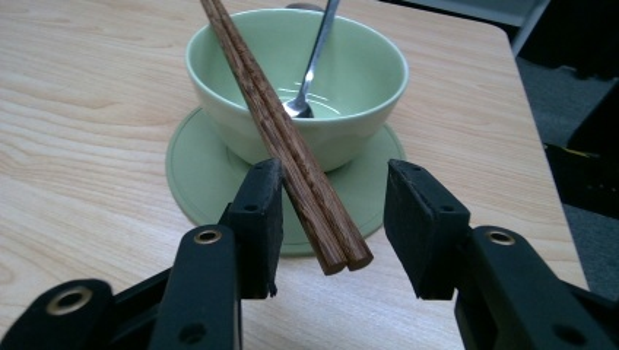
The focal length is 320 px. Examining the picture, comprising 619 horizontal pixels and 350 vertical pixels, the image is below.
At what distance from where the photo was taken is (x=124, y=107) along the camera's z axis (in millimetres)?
239

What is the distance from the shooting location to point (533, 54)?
1.77m

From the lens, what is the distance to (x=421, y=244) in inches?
3.11

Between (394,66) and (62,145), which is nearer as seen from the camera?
(394,66)

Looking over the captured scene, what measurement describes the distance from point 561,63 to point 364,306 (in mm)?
2225

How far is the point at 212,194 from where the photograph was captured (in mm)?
186

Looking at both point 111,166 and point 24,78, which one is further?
point 24,78

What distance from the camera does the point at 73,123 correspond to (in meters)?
0.22

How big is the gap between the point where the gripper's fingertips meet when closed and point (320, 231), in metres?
0.03

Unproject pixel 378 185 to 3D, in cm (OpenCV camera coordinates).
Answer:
(4.5, 0.6, 20.1)

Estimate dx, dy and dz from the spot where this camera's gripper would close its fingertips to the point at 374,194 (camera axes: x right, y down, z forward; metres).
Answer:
(0.032, 0.003, 0.083)

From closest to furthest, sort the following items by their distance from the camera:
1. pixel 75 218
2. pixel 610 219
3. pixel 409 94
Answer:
pixel 75 218 → pixel 409 94 → pixel 610 219

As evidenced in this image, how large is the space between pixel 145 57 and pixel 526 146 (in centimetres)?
33.6

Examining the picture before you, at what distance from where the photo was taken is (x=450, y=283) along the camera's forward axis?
78mm

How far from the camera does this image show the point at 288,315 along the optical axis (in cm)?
14.8

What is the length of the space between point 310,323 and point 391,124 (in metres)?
0.17

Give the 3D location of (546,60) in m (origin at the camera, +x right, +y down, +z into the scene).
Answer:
(1.342, -0.650, 1.766)

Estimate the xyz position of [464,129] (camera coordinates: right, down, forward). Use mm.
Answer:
(128, -38, 257)

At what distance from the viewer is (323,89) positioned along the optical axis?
0.765 feet

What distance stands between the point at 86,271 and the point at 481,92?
33.2cm

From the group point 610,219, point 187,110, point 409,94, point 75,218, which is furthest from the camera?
point 610,219

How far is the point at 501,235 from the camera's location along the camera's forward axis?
0.229 feet

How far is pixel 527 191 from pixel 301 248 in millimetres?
164

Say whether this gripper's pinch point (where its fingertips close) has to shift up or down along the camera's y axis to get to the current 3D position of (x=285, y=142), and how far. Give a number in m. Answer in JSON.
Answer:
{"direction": "up", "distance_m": 0.020}

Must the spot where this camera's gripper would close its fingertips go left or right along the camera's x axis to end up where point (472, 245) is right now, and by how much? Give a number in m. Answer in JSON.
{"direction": "right", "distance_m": 0.027}

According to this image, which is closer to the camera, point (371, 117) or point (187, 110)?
point (371, 117)

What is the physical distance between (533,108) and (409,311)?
1.70 m
